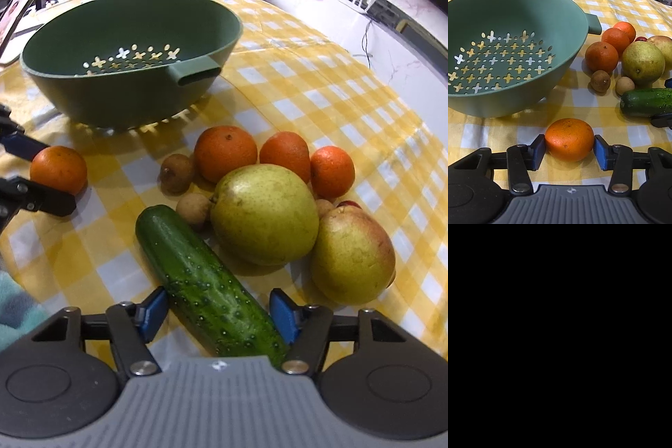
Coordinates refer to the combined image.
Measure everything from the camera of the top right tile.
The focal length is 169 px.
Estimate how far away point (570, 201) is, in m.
0.052
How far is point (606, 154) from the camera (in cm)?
10.7
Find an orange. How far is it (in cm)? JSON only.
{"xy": [570, 140], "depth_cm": 13.3}
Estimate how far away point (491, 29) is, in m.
0.229
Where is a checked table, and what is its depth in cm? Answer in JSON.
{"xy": [627, 5], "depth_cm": 41.9}
